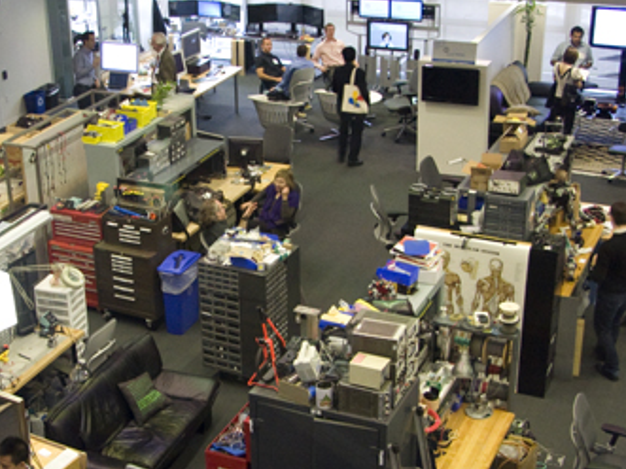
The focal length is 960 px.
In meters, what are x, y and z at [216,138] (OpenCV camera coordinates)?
(-1.02, -1.01, 10.22)

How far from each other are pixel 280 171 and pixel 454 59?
3.09 meters

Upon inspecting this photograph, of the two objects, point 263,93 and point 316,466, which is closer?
point 316,466

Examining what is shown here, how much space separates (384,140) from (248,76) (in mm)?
3640

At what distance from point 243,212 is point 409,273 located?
3.58 meters

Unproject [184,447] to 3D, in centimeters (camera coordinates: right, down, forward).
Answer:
(-94, 156, 695)

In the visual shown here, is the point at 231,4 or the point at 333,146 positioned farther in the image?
the point at 231,4

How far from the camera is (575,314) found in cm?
783

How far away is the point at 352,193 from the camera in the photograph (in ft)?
38.5

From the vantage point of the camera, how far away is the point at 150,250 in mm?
8399

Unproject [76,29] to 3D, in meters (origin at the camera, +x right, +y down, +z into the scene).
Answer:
(-3.70, -3.22, 15.02)

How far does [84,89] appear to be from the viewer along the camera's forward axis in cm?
1345

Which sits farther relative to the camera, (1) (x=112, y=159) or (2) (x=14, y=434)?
(1) (x=112, y=159)

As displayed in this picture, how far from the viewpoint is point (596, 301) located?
26.3ft

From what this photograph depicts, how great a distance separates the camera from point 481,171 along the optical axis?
795 centimetres

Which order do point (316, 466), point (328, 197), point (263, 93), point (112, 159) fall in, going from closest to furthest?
point (316, 466) → point (112, 159) → point (328, 197) → point (263, 93)

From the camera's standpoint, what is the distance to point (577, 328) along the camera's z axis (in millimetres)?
7902

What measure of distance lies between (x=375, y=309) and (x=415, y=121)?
27.3 ft

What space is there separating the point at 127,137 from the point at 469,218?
3.42 m

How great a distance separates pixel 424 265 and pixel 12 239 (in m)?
2.92

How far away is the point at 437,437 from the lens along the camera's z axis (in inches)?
233

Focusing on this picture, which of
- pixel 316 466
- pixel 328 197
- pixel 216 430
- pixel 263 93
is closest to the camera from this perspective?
pixel 316 466

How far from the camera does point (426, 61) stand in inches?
460
